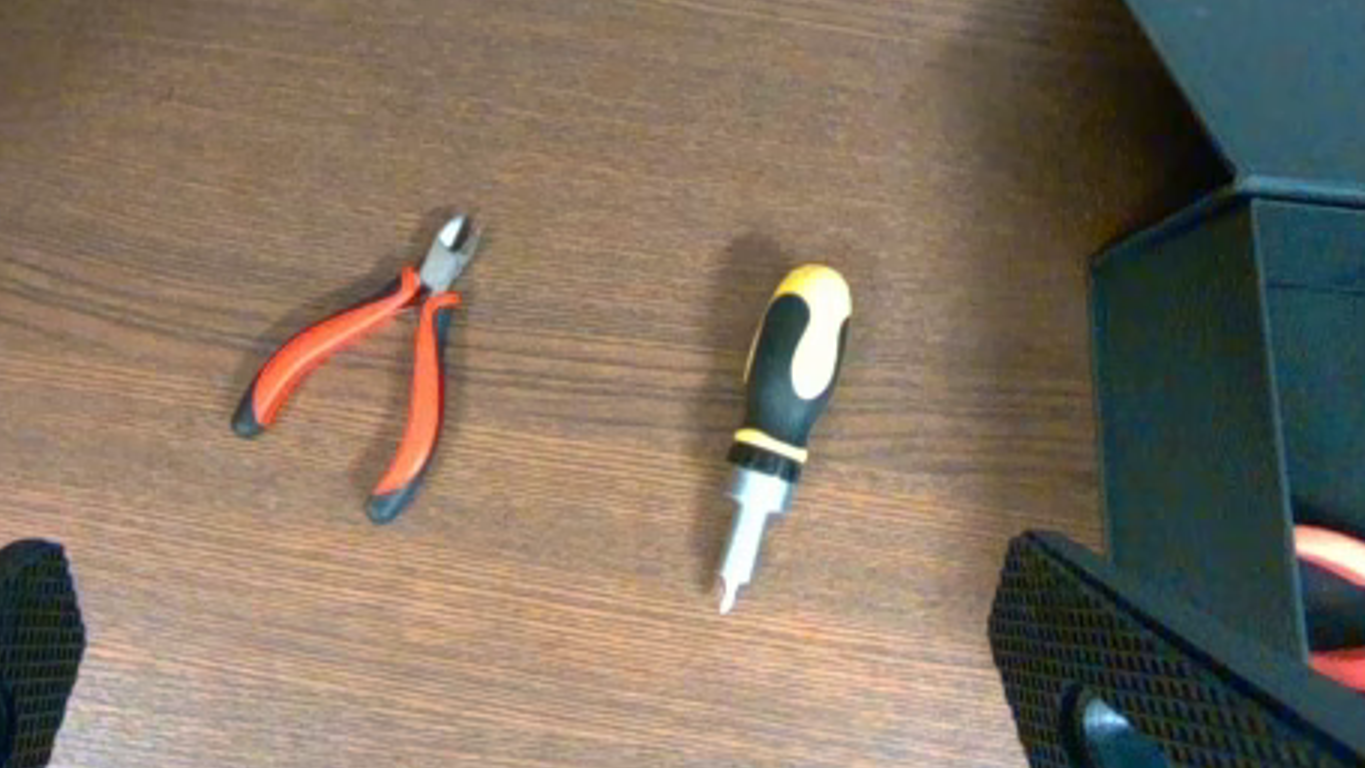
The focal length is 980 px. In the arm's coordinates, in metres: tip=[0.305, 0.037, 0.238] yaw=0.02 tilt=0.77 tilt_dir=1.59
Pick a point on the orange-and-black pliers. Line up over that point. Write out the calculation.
Orange-and-black pliers: at (424, 286)
Where the gripper would land: (534, 566)
Offset right in the image ≈ -0.040 m
Offset up in the image ≈ 0.095 m
Image right, in the arm's axes = (cos(yaw), sin(yaw)) = (cos(0.02), sin(0.02)) = (1.000, 0.020)
Image up, in the arm's axes = (-sin(yaw), cos(yaw)) = (-0.020, 1.000)
Move = offset right · image right + offset up · image up = -0.040 · (1.000, 0.020) + 0.095 · (-0.020, 1.000) = (-0.042, 0.094) m
Goal = tip + move = (0.305, 0.037) + (-0.042, 0.094) = (0.263, 0.131) m
Length of the move = √((-0.042)² + 0.094²) = 0.103 m
Lined up to begin with (within 0.02 m)? 0.103 ≥ 0.02, so no
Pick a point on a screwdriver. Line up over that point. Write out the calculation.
Screwdriver: at (796, 352)
Where the gripper would land: (534, 566)
Offset right in the image ≈ 0.086 m
Offset up in the image ≈ 0.068 m
Image right, in the arm's axes = (cos(yaw), sin(yaw)) = (cos(0.02), sin(0.02)) = (1.000, 0.020)
Image up, in the arm's axes = (-sin(yaw), cos(yaw)) = (-0.020, 1.000)
Move = offset right · image right + offset up · image up = 0.086 · (1.000, 0.020) + 0.068 · (-0.020, 1.000) = (0.085, 0.070) m
Goal = tip + move = (0.305, 0.037) + (0.085, 0.070) = (0.390, 0.107) m
Length of the move = √(0.085² + 0.070²) = 0.110 m
Lined up to begin with (within 0.02 m)? 0.110 ≥ 0.02, so no
